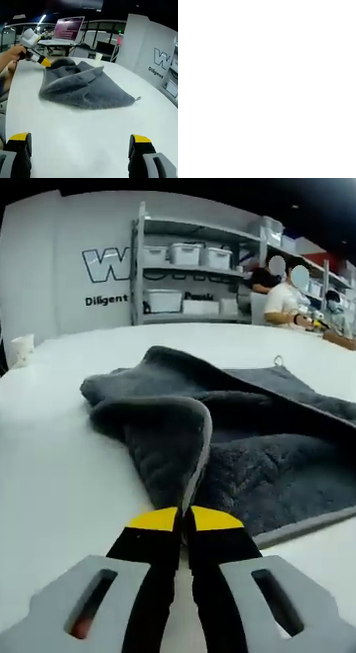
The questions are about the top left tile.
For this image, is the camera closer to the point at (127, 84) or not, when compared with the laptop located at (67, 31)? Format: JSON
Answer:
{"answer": true}
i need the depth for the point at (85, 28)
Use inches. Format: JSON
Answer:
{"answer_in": 169.8}
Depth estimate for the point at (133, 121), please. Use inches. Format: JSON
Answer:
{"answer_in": 8.8}
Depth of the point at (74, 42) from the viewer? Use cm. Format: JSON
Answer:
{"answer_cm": 57.5}
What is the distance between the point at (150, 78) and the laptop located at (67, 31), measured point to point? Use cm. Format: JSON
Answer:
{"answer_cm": 251.5}
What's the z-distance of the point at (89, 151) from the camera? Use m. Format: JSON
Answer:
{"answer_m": 0.124}
